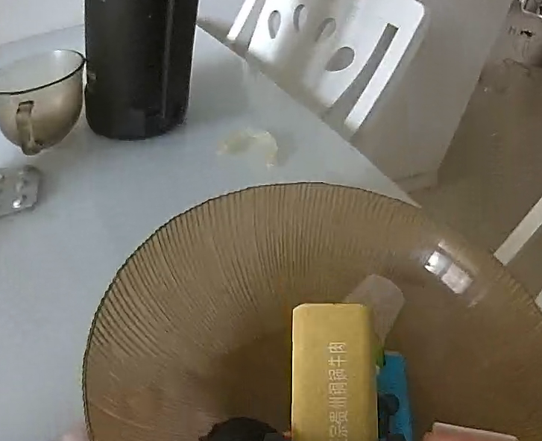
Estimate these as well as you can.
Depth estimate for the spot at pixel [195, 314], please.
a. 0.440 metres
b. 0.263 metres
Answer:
b.
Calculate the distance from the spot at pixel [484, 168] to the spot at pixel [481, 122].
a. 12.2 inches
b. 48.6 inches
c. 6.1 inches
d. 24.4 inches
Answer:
d.
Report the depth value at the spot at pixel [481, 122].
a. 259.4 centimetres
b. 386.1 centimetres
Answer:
a.
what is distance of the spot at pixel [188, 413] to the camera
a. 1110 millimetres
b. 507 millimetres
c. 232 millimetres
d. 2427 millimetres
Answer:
c.
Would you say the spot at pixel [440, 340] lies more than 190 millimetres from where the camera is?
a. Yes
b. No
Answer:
a.
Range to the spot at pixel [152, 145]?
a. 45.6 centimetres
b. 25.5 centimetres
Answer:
a.
